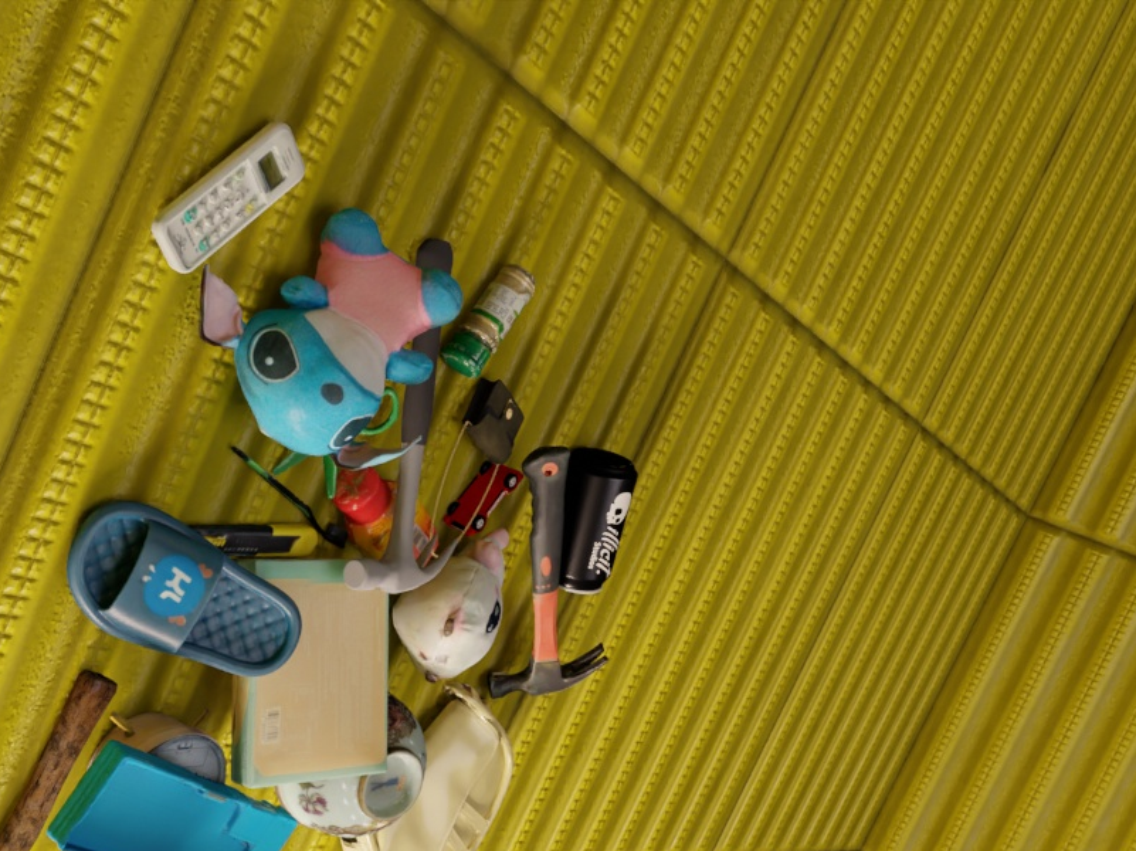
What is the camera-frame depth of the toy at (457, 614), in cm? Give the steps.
Edge pixels: (392, 623), (509, 537)
True size parallel to the image plane ≈ 14.5 cm
Apparent size = √((509 - 392)² + (623 - 537)²) = 145 px
Focal length ≈ 1300 px
Depth = focal length · true size / apparent size = 1300 · 14.5 / 145 = 130.0 cm
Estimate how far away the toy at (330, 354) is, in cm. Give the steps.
Edge pixels: (199, 308), (462, 308)
True size parallel to the image plane ≈ 20.7 cm
Apparent size = 462 - 199 = 263 px
Depth = focal length · true size / apparent size = 1300 · 20.7 / 263 = 102.3 cm
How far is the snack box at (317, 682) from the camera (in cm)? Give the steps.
Edge pixels: (310, 559), (310, 781)
True size parallel to the image plane ≈ 19.4 cm
Apparent size = 781 - 559 = 222 px
Depth = focal length · true size / apparent size = 1300 · 19.4 / 222 = 113.6 cm
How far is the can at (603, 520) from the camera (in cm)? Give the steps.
Edge pixels: (605, 450), (586, 594)
True size parallel to the image plane ≈ 15.9 cm
Apparent size = √((605 - 586)² + (594 - 450)²) = 145 px
Depth = focal length · true size / apparent size = 1300 · 15.9 / 145 = 142.6 cm
